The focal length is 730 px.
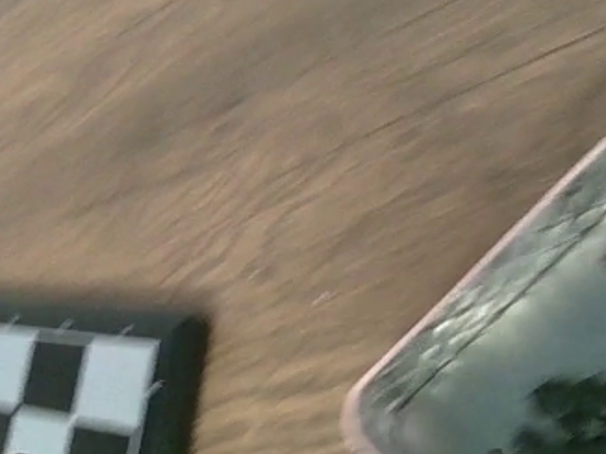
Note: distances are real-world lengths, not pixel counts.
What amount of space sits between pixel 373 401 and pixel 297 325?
67 mm

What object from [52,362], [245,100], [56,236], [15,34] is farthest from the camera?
[15,34]

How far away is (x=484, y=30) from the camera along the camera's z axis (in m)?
0.28

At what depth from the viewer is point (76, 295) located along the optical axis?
12.50 inches

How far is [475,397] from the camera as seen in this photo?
230mm

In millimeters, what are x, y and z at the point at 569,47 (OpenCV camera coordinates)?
(92, -62, 259)

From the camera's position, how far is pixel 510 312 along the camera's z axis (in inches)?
9.24

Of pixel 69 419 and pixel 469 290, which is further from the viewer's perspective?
pixel 69 419

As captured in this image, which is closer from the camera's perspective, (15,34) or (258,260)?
(258,260)

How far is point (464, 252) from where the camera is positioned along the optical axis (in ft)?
0.82

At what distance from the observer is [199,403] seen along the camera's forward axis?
0.27 m

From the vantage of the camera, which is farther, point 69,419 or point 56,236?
point 56,236

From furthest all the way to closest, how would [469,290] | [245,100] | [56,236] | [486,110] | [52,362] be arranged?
[56,236] → [245,100] → [52,362] → [486,110] → [469,290]

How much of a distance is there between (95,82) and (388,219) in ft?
0.58

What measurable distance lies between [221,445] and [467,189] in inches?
5.05

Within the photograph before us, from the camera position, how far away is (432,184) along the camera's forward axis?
0.26m

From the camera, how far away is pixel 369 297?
26.0 cm

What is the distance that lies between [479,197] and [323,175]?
6.1 centimetres

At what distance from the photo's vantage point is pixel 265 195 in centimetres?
29.3

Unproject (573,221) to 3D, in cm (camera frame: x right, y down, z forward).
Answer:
(7.9, -0.2, 21.7)

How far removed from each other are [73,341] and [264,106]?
4.98 inches

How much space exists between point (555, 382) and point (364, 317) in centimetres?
6.6

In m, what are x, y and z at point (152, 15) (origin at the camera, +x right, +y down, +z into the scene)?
(-0.075, -0.105, 0.356)
